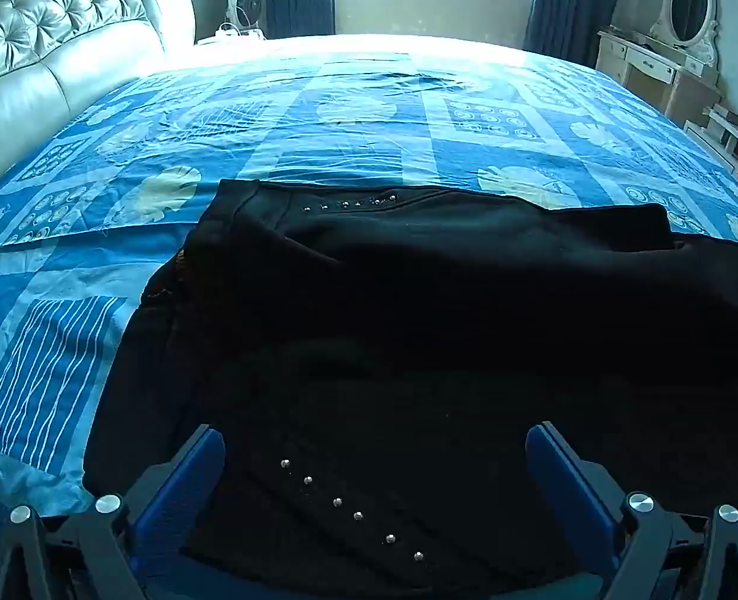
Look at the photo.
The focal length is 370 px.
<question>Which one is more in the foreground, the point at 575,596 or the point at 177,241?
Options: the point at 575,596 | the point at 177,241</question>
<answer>the point at 575,596</answer>
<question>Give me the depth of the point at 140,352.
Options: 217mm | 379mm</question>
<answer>217mm</answer>
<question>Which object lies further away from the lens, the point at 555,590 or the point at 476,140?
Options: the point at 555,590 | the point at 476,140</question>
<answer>the point at 476,140</answer>
